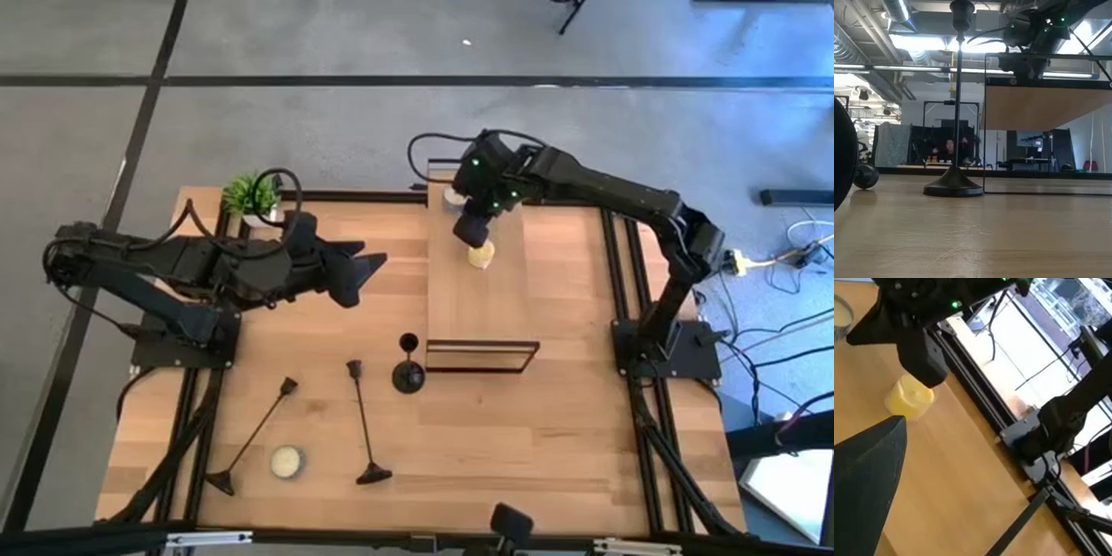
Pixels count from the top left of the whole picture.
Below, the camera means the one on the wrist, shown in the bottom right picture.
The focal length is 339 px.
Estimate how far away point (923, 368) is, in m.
0.331
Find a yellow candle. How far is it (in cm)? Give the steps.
Position in the image: (909, 398)
Edge pixels: (892, 388), (925, 411)
Apparent size = sqrt((925 - 892)^2 + (411 - 388)^2) = 40 px
True size ≈ 4.6 cm
Depth = focal length * true size / apparent size = 339 * 4.6 / 40 = 39.0 cm
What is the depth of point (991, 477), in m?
0.433
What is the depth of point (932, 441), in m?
0.410
